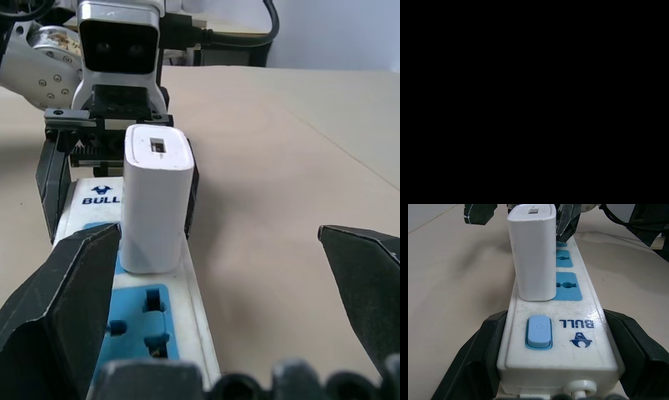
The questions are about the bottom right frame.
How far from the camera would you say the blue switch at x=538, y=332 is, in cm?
7.4 centimetres.
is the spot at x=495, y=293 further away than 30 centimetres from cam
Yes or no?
No.
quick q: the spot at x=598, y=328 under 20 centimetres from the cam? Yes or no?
Yes.
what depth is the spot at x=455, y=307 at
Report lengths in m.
0.136 metres.
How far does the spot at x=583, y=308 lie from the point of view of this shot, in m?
0.092 metres.
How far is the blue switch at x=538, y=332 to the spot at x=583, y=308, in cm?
3.3 centimetres.
